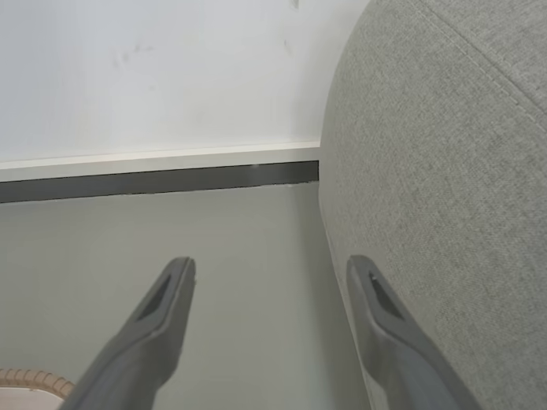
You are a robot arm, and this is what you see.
Question: Camera distance of pixel 182,391 in millimeters? Reply in plain English.
Answer: Somewhere near 379mm.

Question: From where this photo was taken, how far away is pixel 296,341 in millimeters? Reply in plain English.
Answer: The depth is 408mm.

Question: depth of pixel 539,377
Report lengths in millimeters. Reply in plain English.
Answer: That's 112mm.

Question: Need the farther of pixel 24,193 and pixel 142,69 from the camera. Reply in plain English.
Answer: Pixel 24,193 is further.

